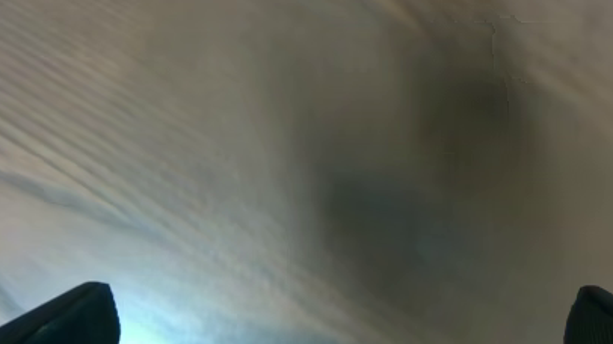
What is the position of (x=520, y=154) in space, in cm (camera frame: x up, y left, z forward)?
(1.1, -13.1, 29.2)

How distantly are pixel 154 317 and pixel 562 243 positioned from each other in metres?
0.23

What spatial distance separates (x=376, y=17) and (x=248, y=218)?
0.481ft

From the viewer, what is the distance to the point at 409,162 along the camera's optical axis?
0.29m

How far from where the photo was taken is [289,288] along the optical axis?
27.1 cm

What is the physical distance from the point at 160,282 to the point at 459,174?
0.584 feet

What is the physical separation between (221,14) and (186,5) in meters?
0.02

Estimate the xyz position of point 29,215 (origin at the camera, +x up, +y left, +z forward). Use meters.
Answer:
(-0.022, 0.145, 0.269)

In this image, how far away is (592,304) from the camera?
0.280 feet

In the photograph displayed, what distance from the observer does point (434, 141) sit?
0.952 ft

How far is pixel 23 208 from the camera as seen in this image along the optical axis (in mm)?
269

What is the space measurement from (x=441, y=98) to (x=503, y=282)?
11.4cm

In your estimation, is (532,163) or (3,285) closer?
(3,285)

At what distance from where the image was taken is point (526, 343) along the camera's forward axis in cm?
27.4

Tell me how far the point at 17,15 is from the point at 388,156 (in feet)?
0.76

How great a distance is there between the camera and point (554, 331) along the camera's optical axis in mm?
276

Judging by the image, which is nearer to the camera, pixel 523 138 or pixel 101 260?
pixel 101 260

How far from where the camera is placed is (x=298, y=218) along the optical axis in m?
0.28

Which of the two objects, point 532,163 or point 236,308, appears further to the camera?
point 532,163

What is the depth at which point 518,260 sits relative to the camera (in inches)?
11.08

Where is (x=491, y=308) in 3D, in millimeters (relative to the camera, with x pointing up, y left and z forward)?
(-77, -105, 276)
